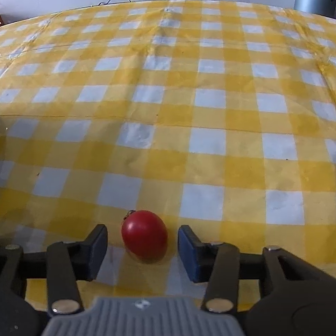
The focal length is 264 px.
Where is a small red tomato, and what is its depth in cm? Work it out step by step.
Location: (144, 236)
Endpoints: (121, 236), (168, 236)
Apparent size = 168 − 121 = 47 px
Real size ≈ 2.9 cm
Distance from the camera = focal length × real size ÷ apparent size = 264 × 2.9 ÷ 47 = 16.3 cm
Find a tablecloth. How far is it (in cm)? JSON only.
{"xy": [217, 108], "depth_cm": 23.3}
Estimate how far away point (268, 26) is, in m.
0.32
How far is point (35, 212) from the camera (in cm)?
19.6
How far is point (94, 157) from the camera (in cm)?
22.0
